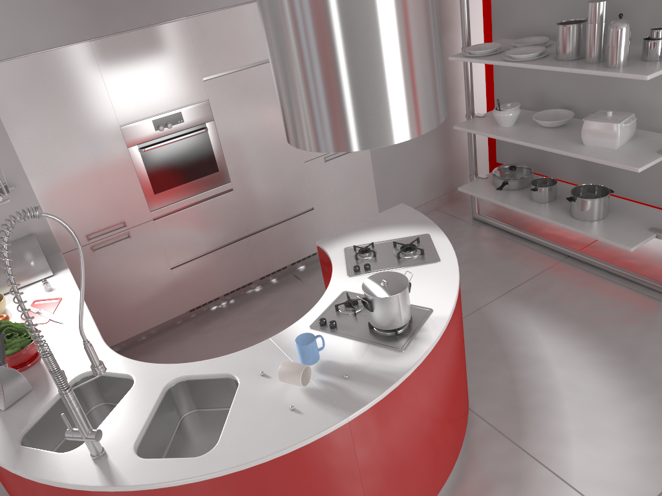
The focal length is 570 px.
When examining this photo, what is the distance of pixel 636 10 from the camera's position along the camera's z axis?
341 cm

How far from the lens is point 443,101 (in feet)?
6.95

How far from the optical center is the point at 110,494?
74.7 inches

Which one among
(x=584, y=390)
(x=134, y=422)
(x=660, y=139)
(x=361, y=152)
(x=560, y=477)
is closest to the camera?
(x=134, y=422)

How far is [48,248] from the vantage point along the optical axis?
11.7ft

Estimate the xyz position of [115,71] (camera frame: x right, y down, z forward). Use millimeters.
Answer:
(-1293, -1060, 3437)

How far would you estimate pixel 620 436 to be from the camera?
2759 mm

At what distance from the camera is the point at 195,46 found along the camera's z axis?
3.64 m

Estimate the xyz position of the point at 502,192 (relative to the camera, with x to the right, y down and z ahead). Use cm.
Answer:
(130, -42, 435)

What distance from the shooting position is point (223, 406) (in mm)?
2373

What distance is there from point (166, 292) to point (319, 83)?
2.59 metres

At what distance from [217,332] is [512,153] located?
2.75 m

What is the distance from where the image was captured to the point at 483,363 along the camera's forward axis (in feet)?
11.0

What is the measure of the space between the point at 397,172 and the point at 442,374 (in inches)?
109

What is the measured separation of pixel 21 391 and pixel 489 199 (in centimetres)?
327

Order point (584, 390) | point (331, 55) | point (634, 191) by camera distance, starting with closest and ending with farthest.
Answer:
1. point (331, 55)
2. point (584, 390)
3. point (634, 191)

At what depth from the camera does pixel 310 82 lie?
1.94 metres

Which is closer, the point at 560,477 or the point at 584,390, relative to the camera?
the point at 560,477

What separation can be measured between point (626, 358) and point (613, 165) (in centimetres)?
110

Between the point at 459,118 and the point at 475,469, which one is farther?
the point at 459,118

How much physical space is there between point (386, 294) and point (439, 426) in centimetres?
66

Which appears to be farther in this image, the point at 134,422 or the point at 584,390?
the point at 584,390

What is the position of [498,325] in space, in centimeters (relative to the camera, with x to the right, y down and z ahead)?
(106, 49, 363)
